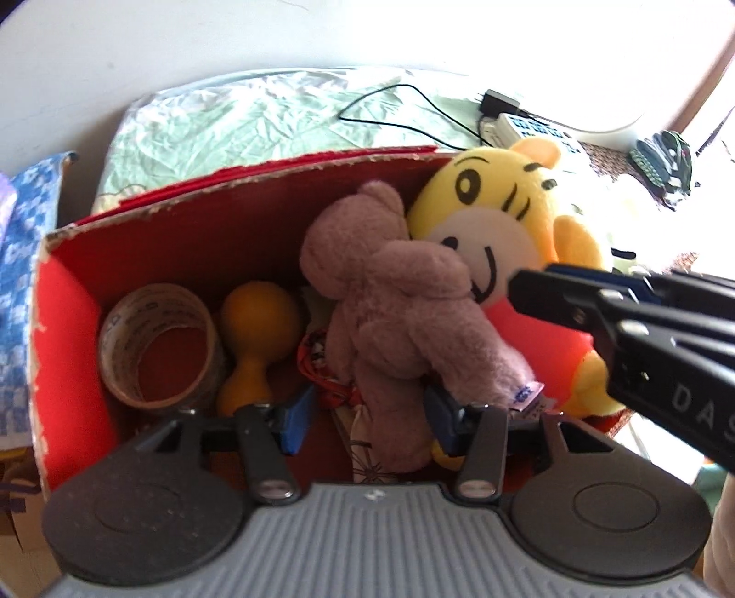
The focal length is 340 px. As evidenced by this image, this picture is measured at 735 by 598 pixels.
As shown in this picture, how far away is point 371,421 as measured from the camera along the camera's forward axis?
0.193 metres

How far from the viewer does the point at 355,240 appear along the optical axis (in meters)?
0.174

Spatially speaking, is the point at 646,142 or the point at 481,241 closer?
the point at 481,241

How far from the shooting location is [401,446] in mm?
169

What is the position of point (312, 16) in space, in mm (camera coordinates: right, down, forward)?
(-102, -444, 378)

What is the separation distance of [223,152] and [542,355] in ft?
1.234

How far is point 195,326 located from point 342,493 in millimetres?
218

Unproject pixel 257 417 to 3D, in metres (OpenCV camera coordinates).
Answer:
(-0.035, 0.032, 0.090)

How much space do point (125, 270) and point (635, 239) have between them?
0.662 metres

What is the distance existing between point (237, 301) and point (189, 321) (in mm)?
58

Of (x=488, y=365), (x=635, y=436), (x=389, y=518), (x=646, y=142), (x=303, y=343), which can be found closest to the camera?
(x=389, y=518)

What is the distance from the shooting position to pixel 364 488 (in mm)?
61

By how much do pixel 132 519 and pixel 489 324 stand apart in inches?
5.69

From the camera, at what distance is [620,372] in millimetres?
62

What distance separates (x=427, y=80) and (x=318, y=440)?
570 mm

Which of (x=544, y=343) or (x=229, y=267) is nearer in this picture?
(x=544, y=343)

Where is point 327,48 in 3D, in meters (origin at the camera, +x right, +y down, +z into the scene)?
(-0.084, -0.421, 0.440)

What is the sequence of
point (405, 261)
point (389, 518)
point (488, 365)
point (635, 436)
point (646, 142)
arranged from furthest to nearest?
1. point (646, 142)
2. point (635, 436)
3. point (405, 261)
4. point (488, 365)
5. point (389, 518)

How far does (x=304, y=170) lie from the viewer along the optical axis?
0.545 ft

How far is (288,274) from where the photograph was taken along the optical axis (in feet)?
0.750

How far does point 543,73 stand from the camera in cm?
59.7

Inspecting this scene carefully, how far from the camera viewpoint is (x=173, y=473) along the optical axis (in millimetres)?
58

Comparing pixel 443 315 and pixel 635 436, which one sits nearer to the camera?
pixel 443 315
